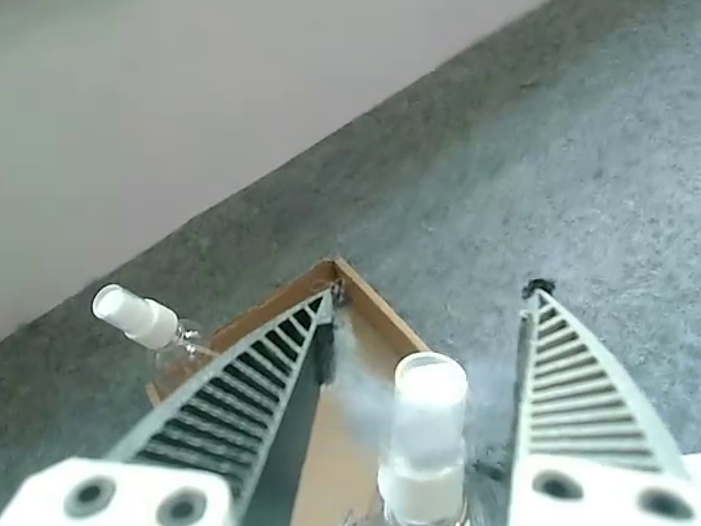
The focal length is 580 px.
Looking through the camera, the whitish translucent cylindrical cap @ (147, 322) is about thirty centimetres away.
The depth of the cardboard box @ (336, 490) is thirty-four centimetres.
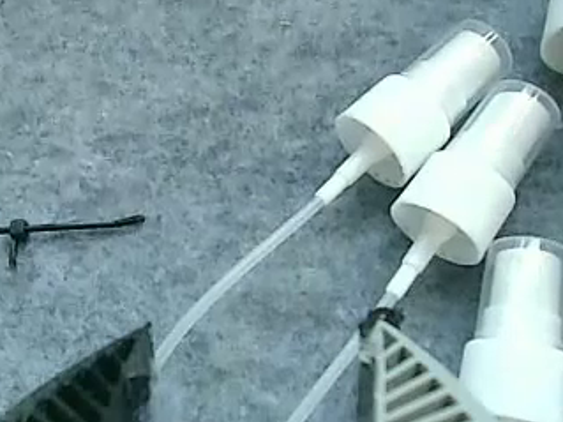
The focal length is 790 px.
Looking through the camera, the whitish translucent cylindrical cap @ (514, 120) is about eighteen centimetres away.
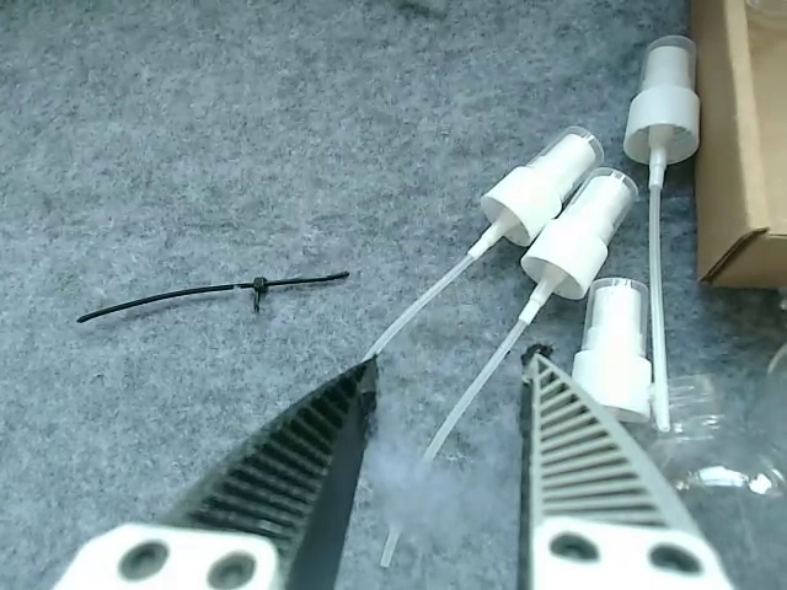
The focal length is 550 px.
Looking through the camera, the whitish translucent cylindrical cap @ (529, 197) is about eighteen centimetres away.
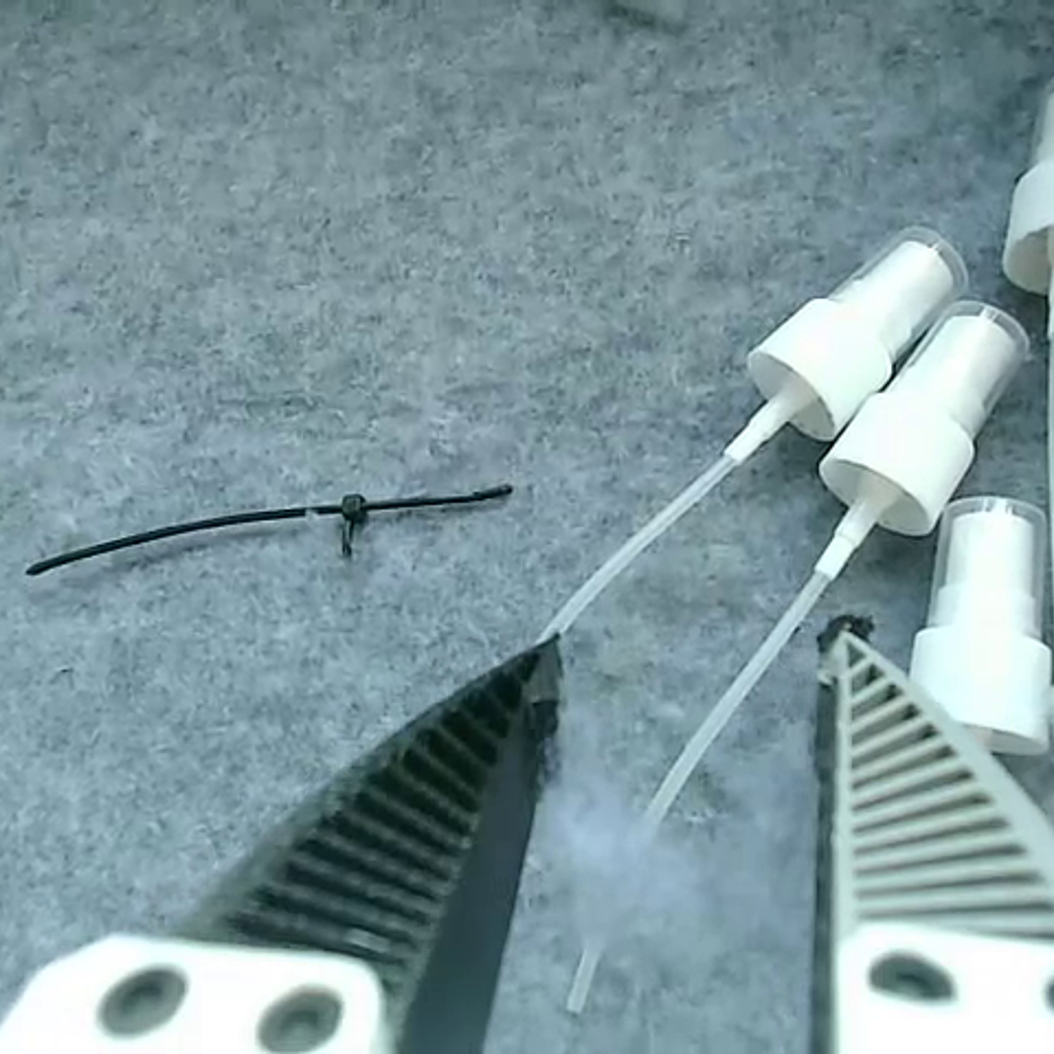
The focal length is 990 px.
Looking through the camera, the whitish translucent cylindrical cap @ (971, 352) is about eighteen centimetres away.
